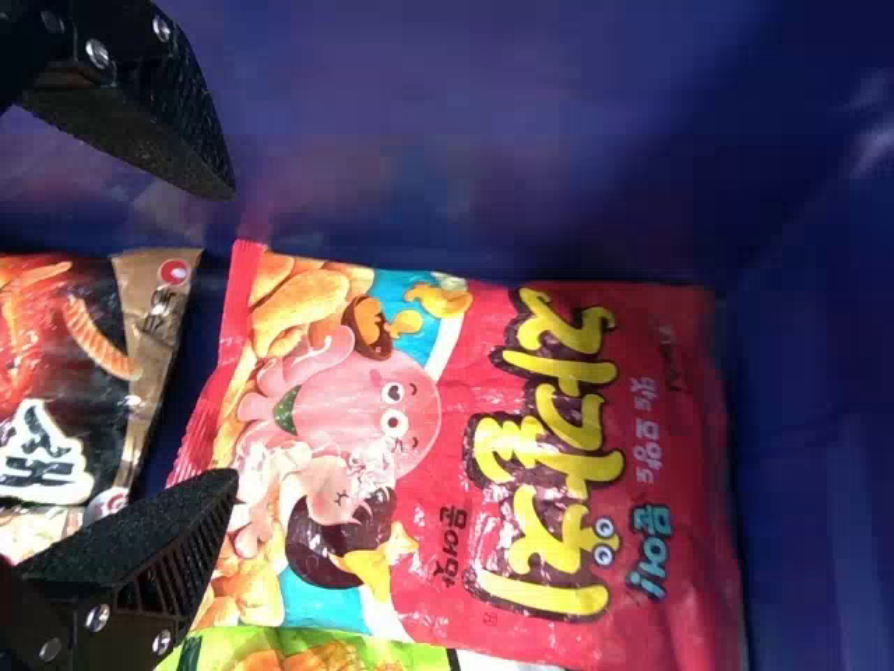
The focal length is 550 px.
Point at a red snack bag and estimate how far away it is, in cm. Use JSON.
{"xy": [482, 467], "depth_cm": 20.5}
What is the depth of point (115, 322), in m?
0.275
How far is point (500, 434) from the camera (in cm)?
20.9
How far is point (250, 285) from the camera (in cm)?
26.3
